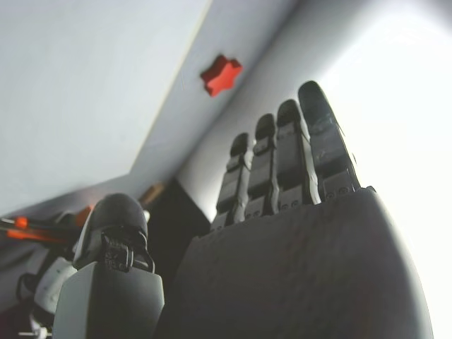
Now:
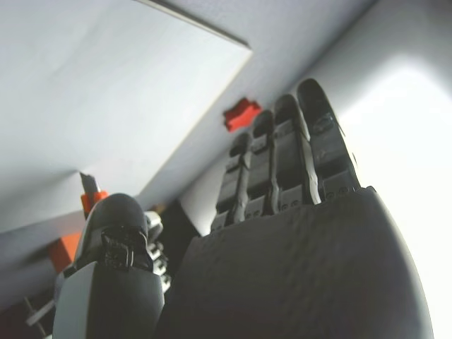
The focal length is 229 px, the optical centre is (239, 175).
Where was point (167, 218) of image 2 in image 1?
[167, 198]
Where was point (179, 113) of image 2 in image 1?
[145, 76]
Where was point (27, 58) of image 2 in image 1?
out of view
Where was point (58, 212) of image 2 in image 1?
[44, 197]
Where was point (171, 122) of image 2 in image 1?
[139, 88]
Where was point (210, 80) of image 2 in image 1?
[171, 33]
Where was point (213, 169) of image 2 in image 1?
[206, 143]
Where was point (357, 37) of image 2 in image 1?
out of view
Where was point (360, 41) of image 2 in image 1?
out of view
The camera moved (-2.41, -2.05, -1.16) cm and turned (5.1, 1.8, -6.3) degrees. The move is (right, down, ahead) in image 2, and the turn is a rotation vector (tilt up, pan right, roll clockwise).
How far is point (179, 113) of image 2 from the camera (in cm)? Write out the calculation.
Same point in image 1: (145, 76)
Lens distortion: small
With the camera's turn undone = (145, 76) rotated by (-5.1, -1.8, 6.3) degrees = (150, 89)
Shift in x = 150 - 179 = -29 px
Pixels from centre = 150 - 239 = -89 px
Depth = (focal length × move right - pixels from centre × move ahead) / shift = (229 × (-2.41) - (-89) × (-1.16)) / (-29) = (-551.89 - 103.24) / (-29) = -655.13 / (-29) = 22.6 cm
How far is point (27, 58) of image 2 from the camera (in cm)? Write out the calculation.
Same point in image 1: out of view, so can't triangulate
Estimated depth ≈ 10.4 cm
